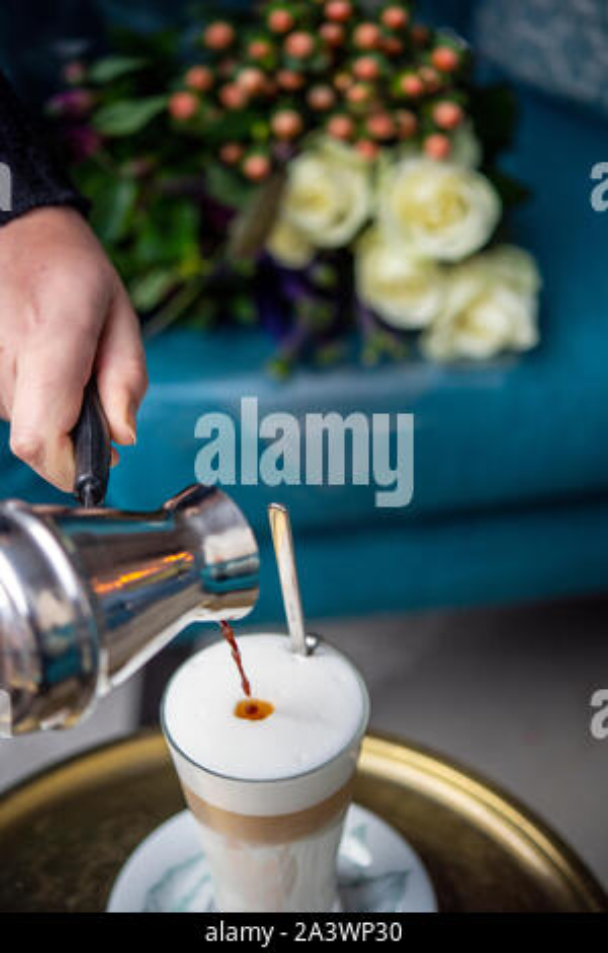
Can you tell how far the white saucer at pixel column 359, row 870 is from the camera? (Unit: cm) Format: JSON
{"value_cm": 62.7}

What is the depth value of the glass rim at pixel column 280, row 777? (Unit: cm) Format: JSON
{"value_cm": 49.6}

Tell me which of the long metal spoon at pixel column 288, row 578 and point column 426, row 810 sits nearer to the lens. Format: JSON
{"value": "long metal spoon at pixel column 288, row 578"}

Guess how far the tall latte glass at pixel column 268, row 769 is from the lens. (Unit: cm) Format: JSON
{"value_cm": 49.8}

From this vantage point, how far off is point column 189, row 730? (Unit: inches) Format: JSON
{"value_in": 20.2}

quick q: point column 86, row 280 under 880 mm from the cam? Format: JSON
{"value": true}

